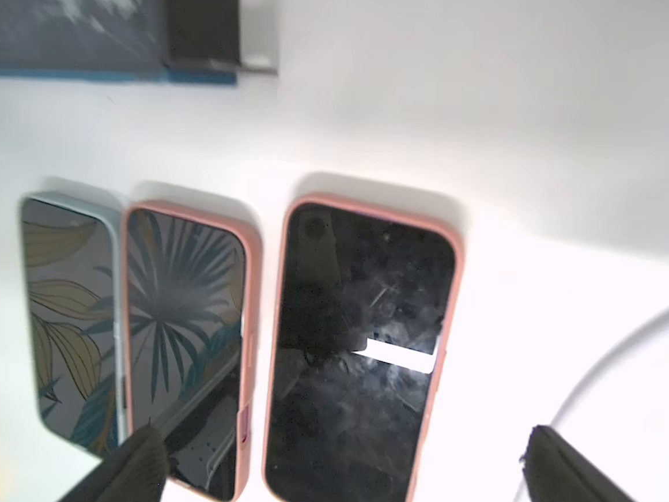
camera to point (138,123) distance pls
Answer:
7.3 inches.
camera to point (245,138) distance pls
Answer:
6.6 inches.
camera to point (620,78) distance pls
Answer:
4.6 inches.
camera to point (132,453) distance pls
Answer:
3.4 inches.
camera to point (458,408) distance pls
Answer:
6.6 inches.
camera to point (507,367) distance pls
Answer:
6.1 inches.
